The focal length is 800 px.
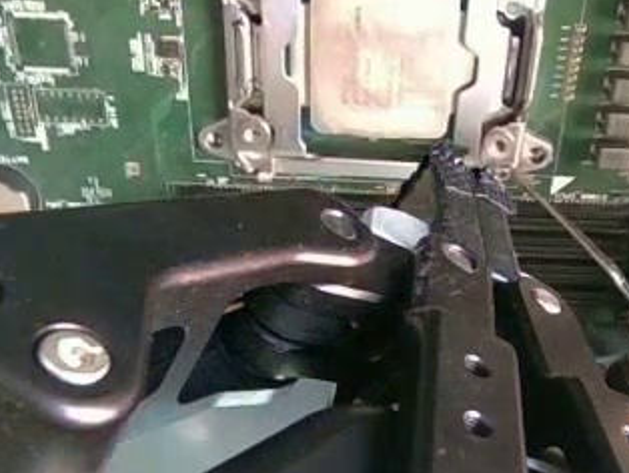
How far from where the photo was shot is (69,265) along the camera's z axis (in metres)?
0.082

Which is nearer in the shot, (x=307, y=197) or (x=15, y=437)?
(x=15, y=437)

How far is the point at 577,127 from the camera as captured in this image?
22.4 centimetres

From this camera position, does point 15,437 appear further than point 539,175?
No

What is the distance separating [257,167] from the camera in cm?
23.5

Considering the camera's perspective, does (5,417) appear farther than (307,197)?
No

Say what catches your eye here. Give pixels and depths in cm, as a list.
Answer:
- cpu cover (263, 43): 21.2 cm

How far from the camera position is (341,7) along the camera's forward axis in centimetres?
20.3

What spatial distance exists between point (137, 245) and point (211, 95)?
146 mm

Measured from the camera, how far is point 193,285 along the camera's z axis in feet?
0.295

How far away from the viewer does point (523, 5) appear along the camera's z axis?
20.4cm

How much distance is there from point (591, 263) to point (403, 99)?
8.5cm

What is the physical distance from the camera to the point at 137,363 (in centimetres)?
7.4

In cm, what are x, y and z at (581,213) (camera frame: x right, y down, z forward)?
(8.2, -0.7, 23.8)

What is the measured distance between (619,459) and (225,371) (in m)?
0.051

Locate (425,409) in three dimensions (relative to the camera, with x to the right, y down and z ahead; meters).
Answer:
(0.011, 0.018, 0.080)

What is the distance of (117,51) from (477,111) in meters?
0.100

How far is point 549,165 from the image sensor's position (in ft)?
0.758
